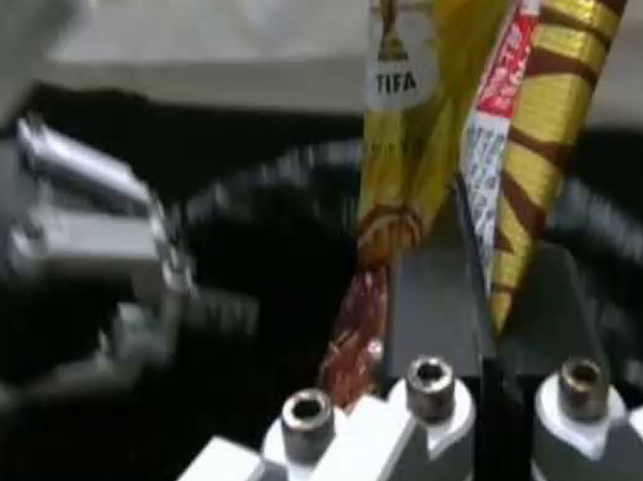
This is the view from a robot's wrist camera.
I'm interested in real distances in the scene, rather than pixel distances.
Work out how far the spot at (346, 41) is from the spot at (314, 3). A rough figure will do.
A straight line from the spot at (346, 41) to the spot at (314, 3) would be 27 mm long.

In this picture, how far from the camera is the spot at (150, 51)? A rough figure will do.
The spot at (150, 51) is at a depth of 460 mm.

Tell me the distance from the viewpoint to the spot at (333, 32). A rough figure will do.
The spot at (333, 32) is at a depth of 399 mm.

